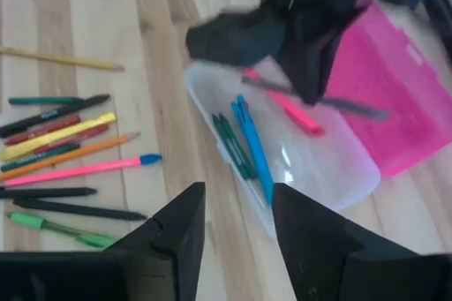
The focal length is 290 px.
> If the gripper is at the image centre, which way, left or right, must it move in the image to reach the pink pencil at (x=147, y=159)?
left
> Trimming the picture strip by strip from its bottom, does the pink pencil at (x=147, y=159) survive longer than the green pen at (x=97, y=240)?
yes
